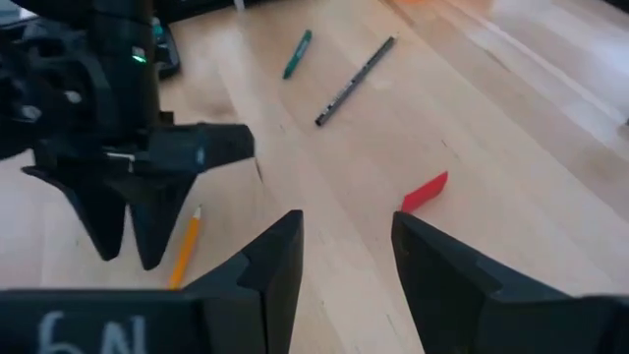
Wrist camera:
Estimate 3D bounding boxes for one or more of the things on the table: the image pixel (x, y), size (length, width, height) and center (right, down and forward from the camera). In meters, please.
- red plastic piece: [414, 200]; [0.047, 0.009, 0.019]; [0.087, 0.015, 0.253] m

